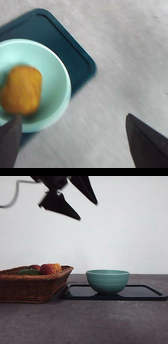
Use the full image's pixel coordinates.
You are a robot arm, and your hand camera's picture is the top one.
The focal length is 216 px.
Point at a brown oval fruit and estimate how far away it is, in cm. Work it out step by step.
Location: (21, 90)
Edge pixels: (1, 88), (40, 92)
Span in the image = sqrt((40 - 1)^2 + (92 - 88)^2) = 39 px
Physical span ≈ 5.6 cm
Depth = focal length * physical span / span in the image = 216 * 5.6 / 39 = 31.0 cm
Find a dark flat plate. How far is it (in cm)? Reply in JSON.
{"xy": [62, 45], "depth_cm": 39.6}
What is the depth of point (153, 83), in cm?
44.8
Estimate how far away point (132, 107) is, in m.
0.40
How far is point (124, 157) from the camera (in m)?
0.36
